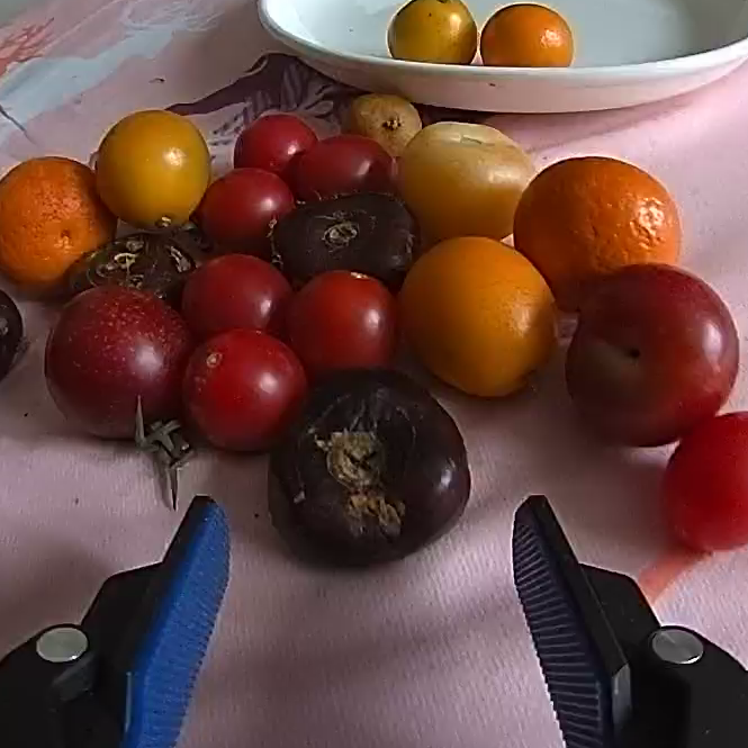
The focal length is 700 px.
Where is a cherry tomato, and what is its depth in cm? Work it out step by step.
Location: (244, 386)
Edge pixels: (205, 444), (270, 336)
Apparent size = sqrt((270 - 205)^2 + (444 - 336)^2) = 126 px
True size: about 2.9 cm
Depth = focal length * true size / apparent size = 700 * 2.9 / 126 = 16.1 cm
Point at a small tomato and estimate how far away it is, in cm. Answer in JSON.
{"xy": [728, 480], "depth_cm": 12.3}
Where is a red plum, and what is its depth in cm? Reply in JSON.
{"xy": [651, 352], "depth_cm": 13.6}
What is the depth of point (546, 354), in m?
0.160
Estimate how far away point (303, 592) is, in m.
0.138
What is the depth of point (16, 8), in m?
1.252
